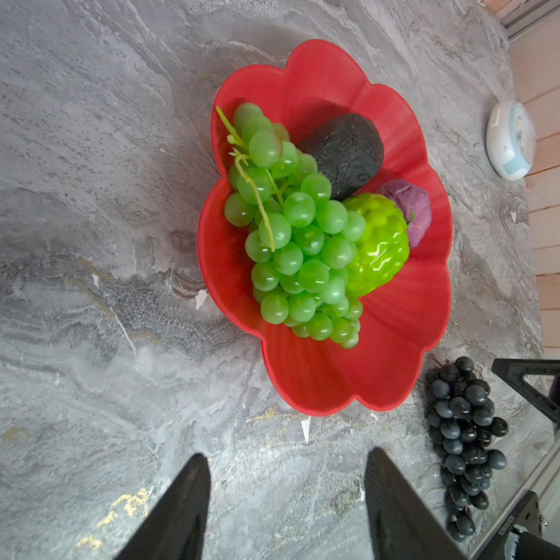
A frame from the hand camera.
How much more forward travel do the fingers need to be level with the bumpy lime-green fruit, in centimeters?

Something like 13.7 cm.

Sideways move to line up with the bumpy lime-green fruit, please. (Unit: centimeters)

From here, 6.4 cm to the right.

